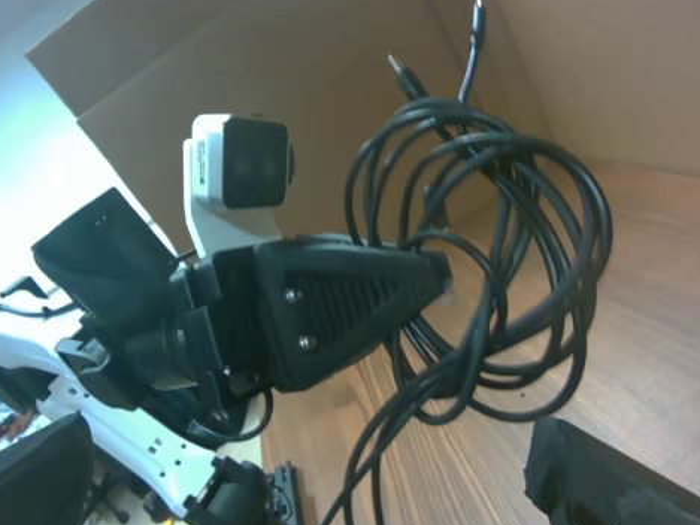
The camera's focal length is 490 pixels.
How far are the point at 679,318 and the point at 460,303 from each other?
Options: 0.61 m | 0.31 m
0.31 m

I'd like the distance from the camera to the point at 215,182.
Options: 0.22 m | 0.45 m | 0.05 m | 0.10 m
0.22 m

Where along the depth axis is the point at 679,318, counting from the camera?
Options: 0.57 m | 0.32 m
0.57 m

